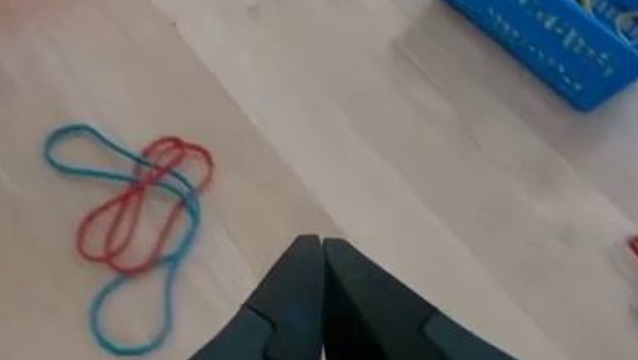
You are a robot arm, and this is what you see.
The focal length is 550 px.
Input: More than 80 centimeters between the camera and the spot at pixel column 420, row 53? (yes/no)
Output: No
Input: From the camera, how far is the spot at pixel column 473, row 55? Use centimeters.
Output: Approx. 35.7 centimeters
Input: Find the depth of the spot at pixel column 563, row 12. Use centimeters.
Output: Approx. 31.4 centimeters
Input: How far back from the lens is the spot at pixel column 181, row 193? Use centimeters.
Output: Approx. 25.3 centimeters
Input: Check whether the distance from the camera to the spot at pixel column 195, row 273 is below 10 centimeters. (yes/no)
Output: No
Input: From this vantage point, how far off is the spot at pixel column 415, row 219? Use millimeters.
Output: Approx. 279 millimeters
